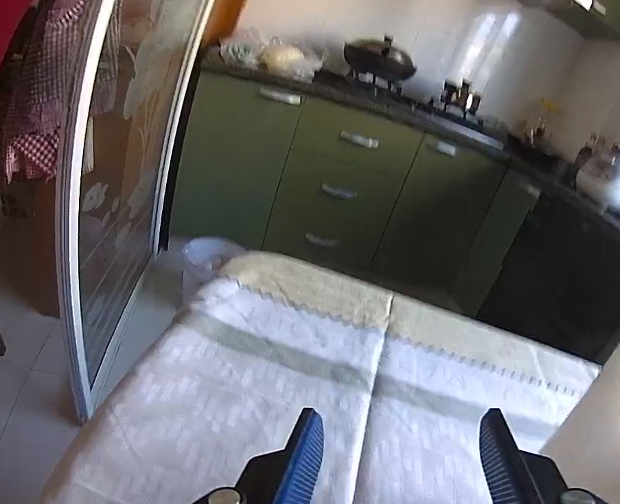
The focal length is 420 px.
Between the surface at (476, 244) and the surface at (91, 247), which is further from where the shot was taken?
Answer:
surface at (476, 244)
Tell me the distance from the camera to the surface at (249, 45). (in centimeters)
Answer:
157.4
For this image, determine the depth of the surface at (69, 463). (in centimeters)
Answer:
17.0
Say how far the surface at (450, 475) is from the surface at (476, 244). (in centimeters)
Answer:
165.9
